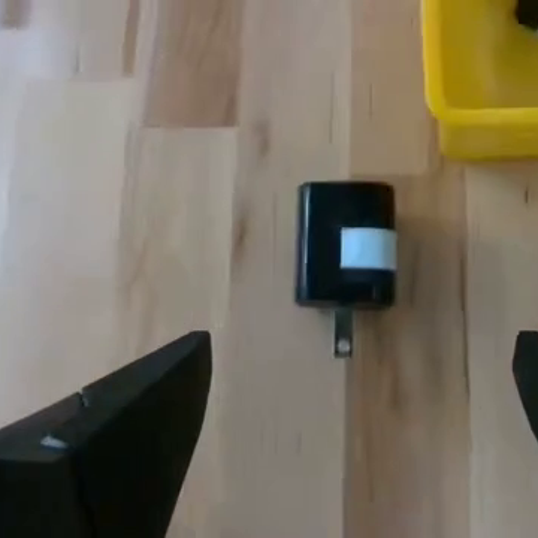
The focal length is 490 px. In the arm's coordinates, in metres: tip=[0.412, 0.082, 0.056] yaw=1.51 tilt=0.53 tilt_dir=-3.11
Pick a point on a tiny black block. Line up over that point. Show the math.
Tiny black block: pixel (347, 265)
Going straight down, the gripper lands at: (370, 359)
Error right in the picture ≈ -0.007 m
Error up in the picture ≈ 0.029 m
Picture right, in the arm's axes = (cos(yaw), sin(yaw)) = (cos(1.51), sin(1.51)) = (0.061, 0.998)
Picture up, in the arm's axes = (-sin(yaw), cos(yaw)) = (-0.998, 0.061)
Move = error right × picture right + error up × picture up = -0.007 × (0.061, 0.998) + 0.029 × (-0.998, 0.061) = (-0.029, -0.005) m
Target = tip + move = (0.412, 0.082) + (-0.029, -0.005) = (0.383, 0.077) m
Length of the move = √((-0.029)² + (-0.005)²) = 0.029 m
Lined up before the move (within 0.02 m)? 0.029 ≥ 0.02, so no
